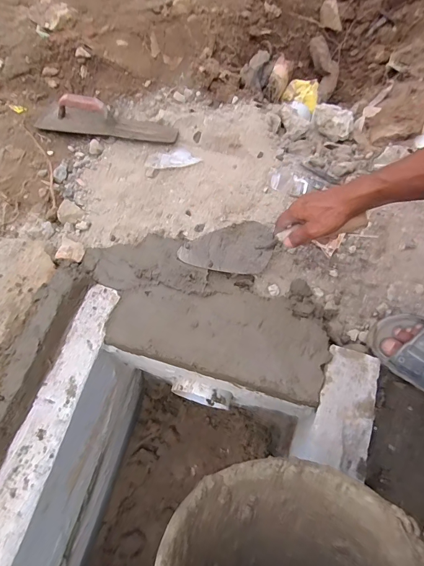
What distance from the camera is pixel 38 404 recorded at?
51.9 cm

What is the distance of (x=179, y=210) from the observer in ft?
2.224

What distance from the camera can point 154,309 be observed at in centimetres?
57.0

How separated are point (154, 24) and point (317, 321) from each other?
867mm

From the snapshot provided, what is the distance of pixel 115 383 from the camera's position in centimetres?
66.3

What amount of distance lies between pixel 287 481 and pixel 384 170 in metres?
0.378

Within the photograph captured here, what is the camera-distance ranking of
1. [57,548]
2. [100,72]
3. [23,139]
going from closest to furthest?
1. [57,548]
2. [23,139]
3. [100,72]

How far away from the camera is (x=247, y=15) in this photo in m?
0.975

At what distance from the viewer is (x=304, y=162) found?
0.750 metres

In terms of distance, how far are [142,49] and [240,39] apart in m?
0.279

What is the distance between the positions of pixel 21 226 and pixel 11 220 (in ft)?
0.069

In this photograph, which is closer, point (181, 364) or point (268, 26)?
point (181, 364)

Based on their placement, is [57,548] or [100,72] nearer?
[57,548]

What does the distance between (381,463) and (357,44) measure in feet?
3.994

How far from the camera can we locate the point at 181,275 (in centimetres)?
59.6

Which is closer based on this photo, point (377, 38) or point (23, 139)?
point (23, 139)

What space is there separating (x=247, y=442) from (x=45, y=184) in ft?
2.412

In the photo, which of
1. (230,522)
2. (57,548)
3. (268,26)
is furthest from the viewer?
(268,26)

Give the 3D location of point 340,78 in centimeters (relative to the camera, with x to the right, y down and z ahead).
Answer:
(40.5, -64.4, 109.3)

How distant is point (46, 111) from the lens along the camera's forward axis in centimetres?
75.6

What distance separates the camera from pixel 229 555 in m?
0.389

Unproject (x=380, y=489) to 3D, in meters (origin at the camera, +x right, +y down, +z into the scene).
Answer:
(0.220, 0.269, 0.452)

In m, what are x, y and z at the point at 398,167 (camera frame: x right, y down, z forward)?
(0.216, -0.133, 0.402)
